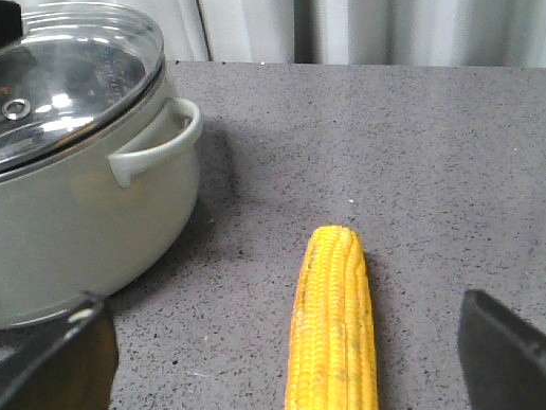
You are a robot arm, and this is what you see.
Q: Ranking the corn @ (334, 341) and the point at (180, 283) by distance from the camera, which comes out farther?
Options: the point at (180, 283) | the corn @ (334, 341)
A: the point at (180, 283)
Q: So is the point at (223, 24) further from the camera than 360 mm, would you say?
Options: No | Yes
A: Yes
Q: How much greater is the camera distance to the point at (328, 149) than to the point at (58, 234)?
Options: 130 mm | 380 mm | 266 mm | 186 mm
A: 186 mm
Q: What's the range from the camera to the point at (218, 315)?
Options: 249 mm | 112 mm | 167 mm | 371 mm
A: 371 mm
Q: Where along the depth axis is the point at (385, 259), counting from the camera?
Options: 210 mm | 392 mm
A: 392 mm
